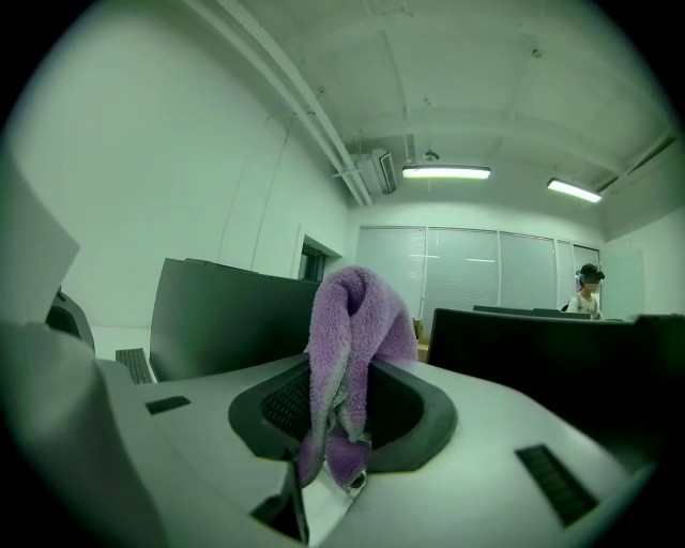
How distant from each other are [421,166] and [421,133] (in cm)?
78.2

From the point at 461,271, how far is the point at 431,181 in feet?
5.456

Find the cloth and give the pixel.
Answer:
[348, 344]

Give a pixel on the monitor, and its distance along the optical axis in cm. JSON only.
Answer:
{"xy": [219, 311], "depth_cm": 17.7}

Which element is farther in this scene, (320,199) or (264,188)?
(320,199)

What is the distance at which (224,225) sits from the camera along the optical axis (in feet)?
3.436

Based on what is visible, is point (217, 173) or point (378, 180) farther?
point (378, 180)

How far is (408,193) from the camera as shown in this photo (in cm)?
262.5

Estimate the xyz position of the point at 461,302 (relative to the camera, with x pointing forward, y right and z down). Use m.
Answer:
(2.080, 1.758, 0.462)

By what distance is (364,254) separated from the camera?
109.93 inches

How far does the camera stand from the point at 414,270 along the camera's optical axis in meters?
2.425

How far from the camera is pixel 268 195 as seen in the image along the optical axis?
138.4 cm

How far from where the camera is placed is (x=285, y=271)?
169.5 cm

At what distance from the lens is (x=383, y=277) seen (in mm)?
2606

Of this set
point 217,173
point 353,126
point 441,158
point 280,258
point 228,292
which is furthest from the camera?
point 441,158

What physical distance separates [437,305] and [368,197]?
208.9 cm

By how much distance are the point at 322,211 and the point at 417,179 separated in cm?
188.6

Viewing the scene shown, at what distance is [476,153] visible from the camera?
73.23 inches

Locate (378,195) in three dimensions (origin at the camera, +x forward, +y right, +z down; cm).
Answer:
(284.4, 64.9, -143.1)
